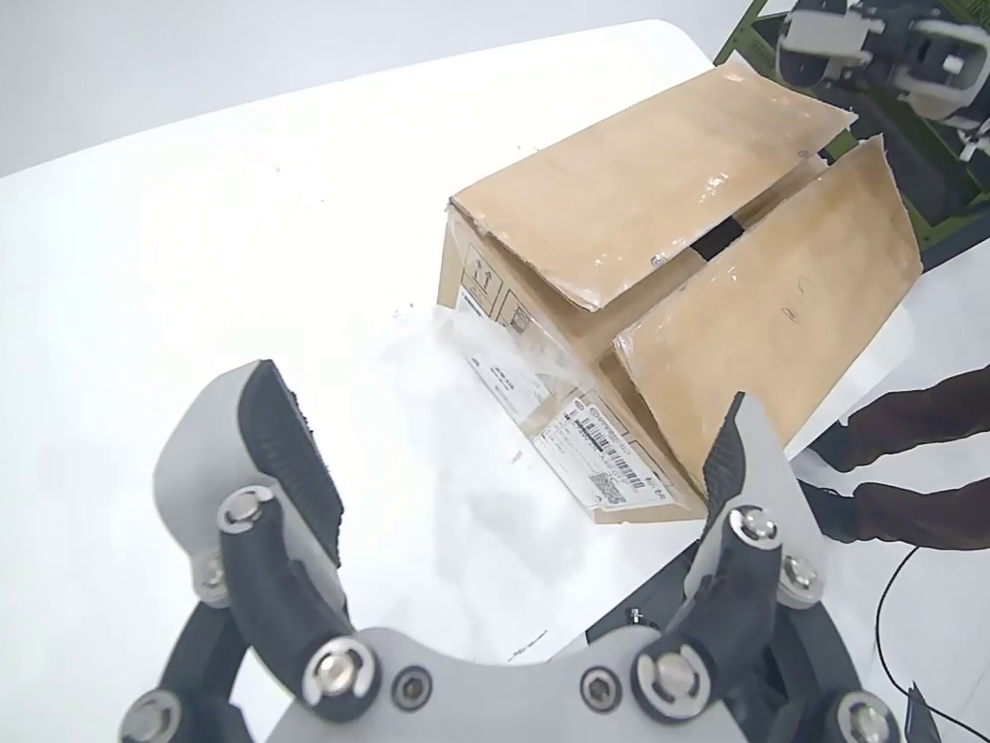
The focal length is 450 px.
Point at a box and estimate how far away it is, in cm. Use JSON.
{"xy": [616, 342], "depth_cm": 24.5}
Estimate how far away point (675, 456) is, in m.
0.234
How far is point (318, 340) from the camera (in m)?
0.383
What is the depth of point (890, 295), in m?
0.329
